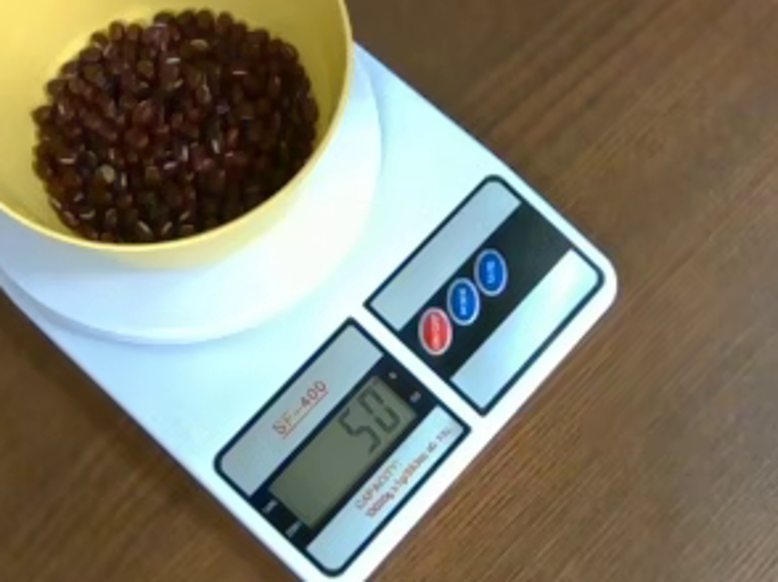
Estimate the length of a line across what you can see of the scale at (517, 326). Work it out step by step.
Actual span ≈ 15.1 cm
Edges: (129, 417), (426, 105)
Span in the image = √((426 - 129)² + (417 - 105)²) = 431 px
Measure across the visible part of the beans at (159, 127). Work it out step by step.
Actual span ≈ 9.2 cm
Edges: (35, 155), (311, 94)
Span in the image = √((311 - 35)² + (155 - 94)²) = 283 px
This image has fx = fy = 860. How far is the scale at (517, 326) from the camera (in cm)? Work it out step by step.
Depth = focal length × actual span / span in the image = 860 × 15.1 / 431 = 30.1 cm
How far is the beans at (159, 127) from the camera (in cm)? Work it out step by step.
Depth = focal length × actual span / span in the image = 860 × 9.2 / 283 = 28.0 cm
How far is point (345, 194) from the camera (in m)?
0.288
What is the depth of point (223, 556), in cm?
29.4
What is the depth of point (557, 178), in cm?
32.8
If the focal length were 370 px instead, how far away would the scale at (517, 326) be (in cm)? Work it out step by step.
Depth = focal length × actual span / span in the image = 370 × 15.1 / 431 = 13.0 cm
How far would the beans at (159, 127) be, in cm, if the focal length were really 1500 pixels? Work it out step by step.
Depth = focal length × actual span / span in the image = 1500 × 9.2 / 283 = 48.8 cm
